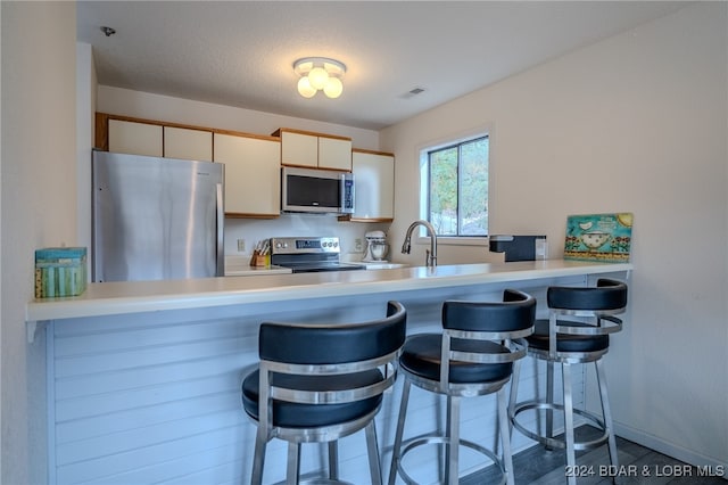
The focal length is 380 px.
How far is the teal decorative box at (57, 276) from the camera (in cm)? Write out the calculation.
Edges: (34, 273), (87, 273)
Physical size ≈ 13.5 cm
Size in pixels = 87 - 34 = 53 px
Distance from the camera = focal length * physical size / size in pixels = 380 * 13.5 / 53 = 96.8 cm
